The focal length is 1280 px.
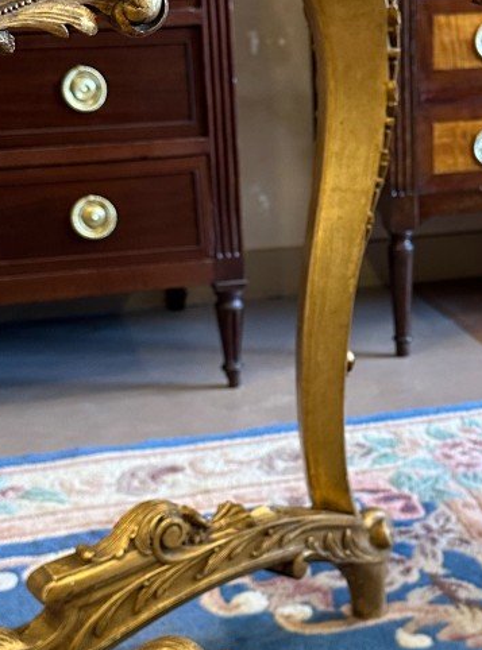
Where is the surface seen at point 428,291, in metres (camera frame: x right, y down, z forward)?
(0.35, -0.06, 2.40)

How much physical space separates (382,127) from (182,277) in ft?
2.78

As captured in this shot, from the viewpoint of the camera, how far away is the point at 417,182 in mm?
1938

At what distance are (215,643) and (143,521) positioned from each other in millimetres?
204

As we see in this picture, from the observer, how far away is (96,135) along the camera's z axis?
1.76 m

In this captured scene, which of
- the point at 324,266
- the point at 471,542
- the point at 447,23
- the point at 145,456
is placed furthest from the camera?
the point at 447,23

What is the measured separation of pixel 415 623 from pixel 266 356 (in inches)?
36.6

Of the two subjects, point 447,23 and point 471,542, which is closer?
point 471,542

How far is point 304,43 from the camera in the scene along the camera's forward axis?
2267 millimetres

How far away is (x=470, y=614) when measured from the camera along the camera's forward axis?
1.13 m

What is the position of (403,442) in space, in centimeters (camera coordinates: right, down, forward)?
(20, 15, 157)

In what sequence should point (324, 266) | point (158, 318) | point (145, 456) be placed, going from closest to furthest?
point (324, 266)
point (145, 456)
point (158, 318)

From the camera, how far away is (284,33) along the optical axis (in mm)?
2263

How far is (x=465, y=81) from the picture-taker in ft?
6.32

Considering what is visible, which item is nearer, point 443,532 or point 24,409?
point 443,532

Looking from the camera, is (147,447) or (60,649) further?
(147,447)

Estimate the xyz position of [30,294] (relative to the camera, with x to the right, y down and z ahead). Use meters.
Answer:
(-0.29, -0.04, 1.77)

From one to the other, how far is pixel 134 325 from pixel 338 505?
117cm

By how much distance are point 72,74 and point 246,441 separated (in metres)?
0.54

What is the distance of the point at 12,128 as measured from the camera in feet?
5.68

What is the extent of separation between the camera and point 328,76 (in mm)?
1008

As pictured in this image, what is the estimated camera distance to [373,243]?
95.8 inches

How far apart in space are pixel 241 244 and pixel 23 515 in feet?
1.96
